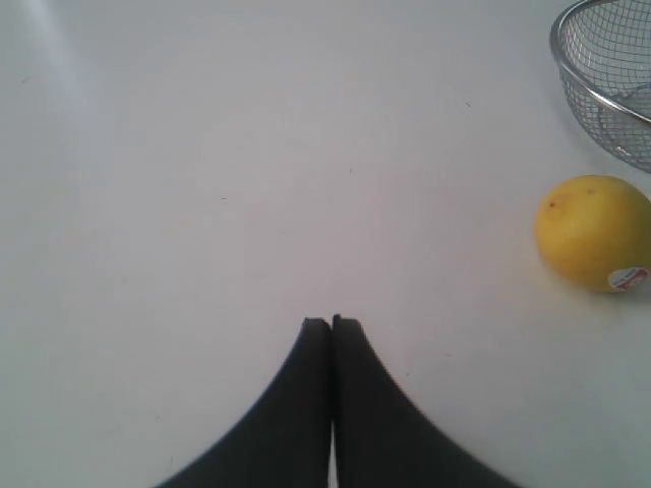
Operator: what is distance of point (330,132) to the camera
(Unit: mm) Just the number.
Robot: 372
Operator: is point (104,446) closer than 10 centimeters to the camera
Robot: no
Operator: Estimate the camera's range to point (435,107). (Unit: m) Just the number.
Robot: 0.393
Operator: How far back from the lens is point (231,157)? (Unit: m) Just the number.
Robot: 0.351
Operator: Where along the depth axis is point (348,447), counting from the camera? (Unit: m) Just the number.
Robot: 0.071
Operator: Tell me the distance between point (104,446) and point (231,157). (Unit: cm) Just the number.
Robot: 19.9
